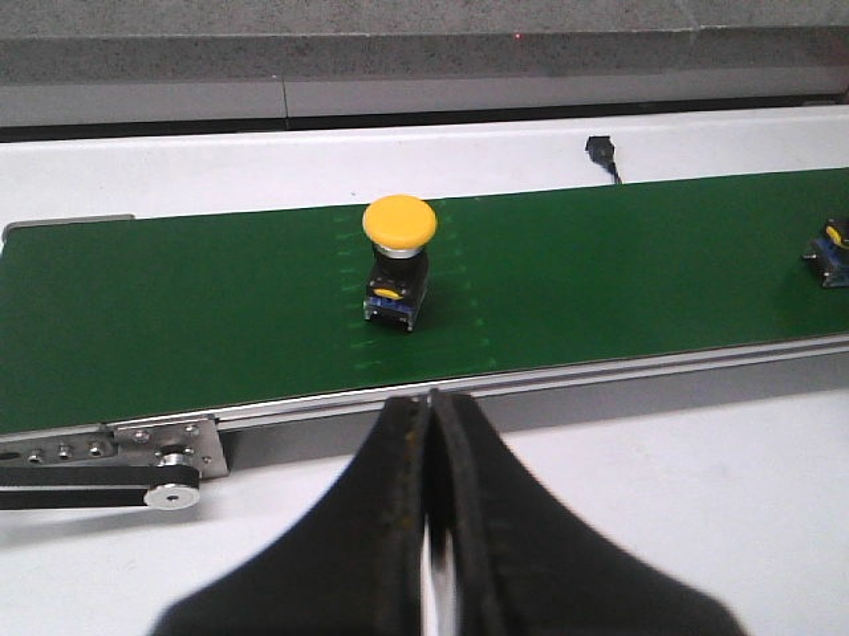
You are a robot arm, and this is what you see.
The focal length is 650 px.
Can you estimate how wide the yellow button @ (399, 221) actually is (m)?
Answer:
0.036
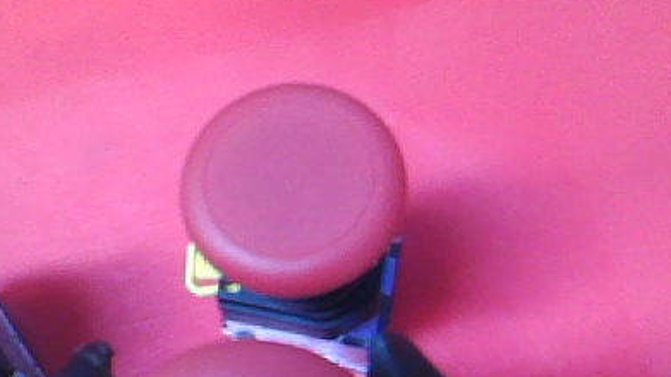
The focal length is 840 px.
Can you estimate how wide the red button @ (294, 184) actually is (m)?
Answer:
0.037
